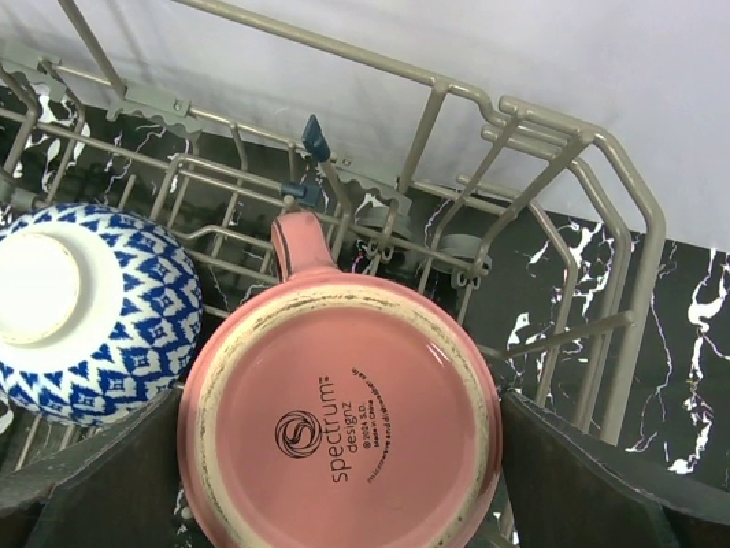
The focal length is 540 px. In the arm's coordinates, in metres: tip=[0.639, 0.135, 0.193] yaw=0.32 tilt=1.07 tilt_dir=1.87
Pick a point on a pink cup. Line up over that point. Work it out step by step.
Pink cup: pixel (340, 417)
Spot straight below the gripper: (341, 404)
Error right in the picture ~ 0.000 m
Error up in the picture ~ -0.004 m
Picture right, in the arm's axes = (cos(yaw), sin(yaw)) = (cos(0.32), sin(0.32)) = (0.949, 0.315)
Picture up, in the arm's axes = (-sin(yaw), cos(yaw)) = (-0.315, 0.949)
Move = error right * picture right + error up * picture up = 0.000 * (0.949, 0.315) + (-0.004) * (-0.315, 0.949) = (0.001, -0.004) m
Target = tip + move = (0.639, 0.135) + (0.001, -0.004) = (0.640, 0.131) m
Distance to move = sqrt(0.001**2 + (-0.004)**2) = 0.004 m
Lined up already (within 0.02 m)? 0.004 < 0.02, so yes
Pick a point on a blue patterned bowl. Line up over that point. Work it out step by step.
Blue patterned bowl: pixel (82, 314)
Spot straight below the gripper: (341, 404)
Error right in the picture ~ -0.109 m
Error up in the picture ~ 0.043 m
Picture right, in the arm's axes = (cos(yaw), sin(yaw)) = (cos(0.32), sin(0.32)) = (0.949, 0.315)
Picture up, in the arm's axes = (-sin(yaw), cos(yaw)) = (-0.315, 0.949)
Move = error right * picture right + error up * picture up = -0.109 * (0.949, 0.315) + 0.043 * (-0.315, 0.949) = (-0.117, 0.006) m
Target = tip + move = (0.639, 0.135) + (-0.117, 0.006) = (0.522, 0.141) m
Distance to move = sqrt((-0.117)**2 + 0.006**2) = 0.117 m
Lined up already (within 0.02 m)? 0.117 >= 0.02, so no
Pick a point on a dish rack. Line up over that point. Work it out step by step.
Dish rack: pixel (521, 126)
Spot straight below the gripper: (341, 404)
Error right in the picture ~ 0.065 m
Error up in the picture ~ 0.098 m
Picture right, in the arm's axes = (cos(yaw), sin(yaw)) = (cos(0.32), sin(0.32)) = (0.949, 0.315)
Picture up, in the arm's axes = (-sin(yaw), cos(yaw)) = (-0.315, 0.949)
Move = error right * picture right + error up * picture up = 0.065 * (0.949, 0.315) + 0.098 * (-0.315, 0.949) = (0.031, 0.113) m
Target = tip + move = (0.639, 0.135) + (0.031, 0.113) = (0.670, 0.248) m
Distance to move = sqrt(0.031**2 + 0.113**2) = 0.117 m
Lined up already (within 0.02 m)? 0.117 >= 0.02, so no
